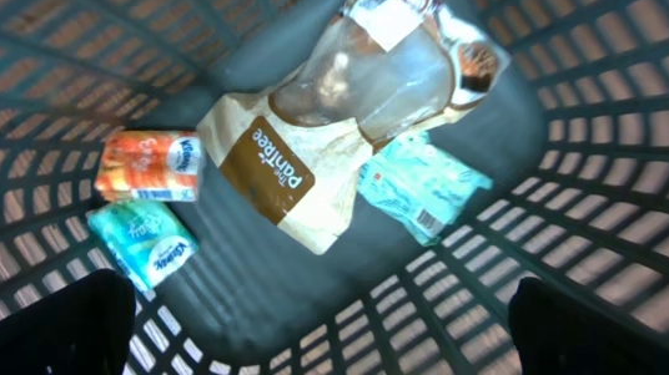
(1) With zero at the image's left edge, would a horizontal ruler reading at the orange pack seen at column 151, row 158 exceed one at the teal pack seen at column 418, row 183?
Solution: No
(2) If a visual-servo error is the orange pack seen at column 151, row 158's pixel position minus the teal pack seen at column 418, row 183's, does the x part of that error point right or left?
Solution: Left
